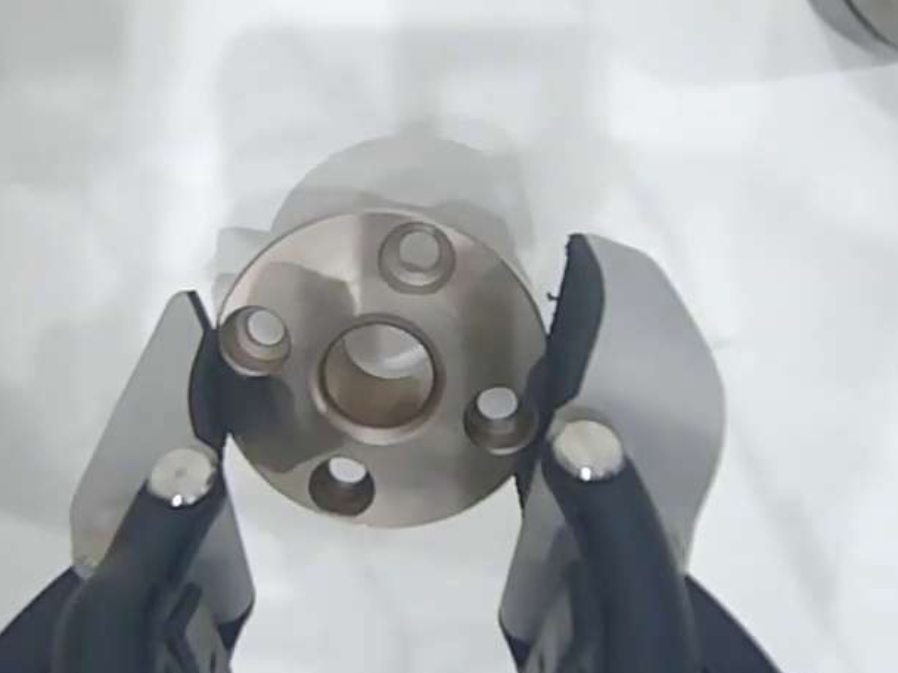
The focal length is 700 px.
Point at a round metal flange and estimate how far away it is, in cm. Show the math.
Pixel: (381, 343)
Edges: (363, 212), (410, 524)
Apparent size = √((410 − 363)² + (524 − 212)²) = 316 px
Real size ≈ 5.1 cm
Distance = focal length × real size / apparent size = 700 × 5.1 / 316 = 11.3 cm
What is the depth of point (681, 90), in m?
0.12
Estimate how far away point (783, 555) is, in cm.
15.7
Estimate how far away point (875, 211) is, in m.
0.13
